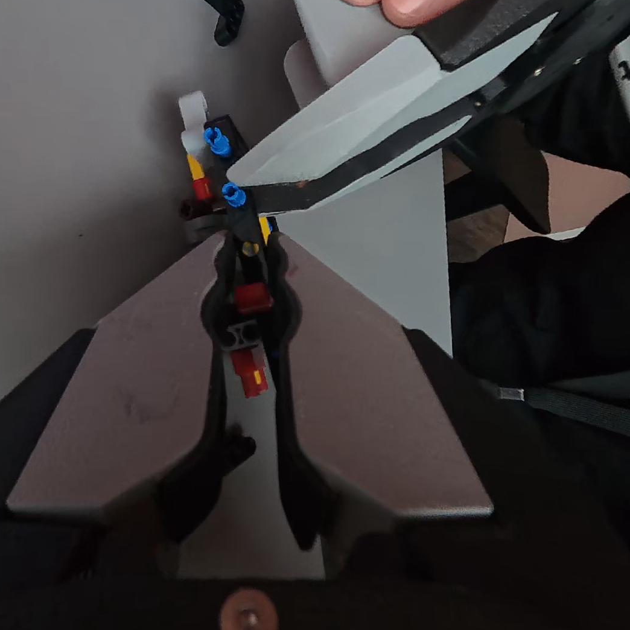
Q: farther from camera: the spot at pixel <625, 184> than the spot at pixel <440, 274>? Return a boolean.
A: True
Q: How long would a straight line from the spot at pixel <440, 274> to the spot at pixel <488, 437> be?
A: Approx. 256 millimetres
Q: Kindly provide the distance between the spot at pixel <582, 64> and the spot at pixel <496, 308>.
A: Approx. 189 millimetres
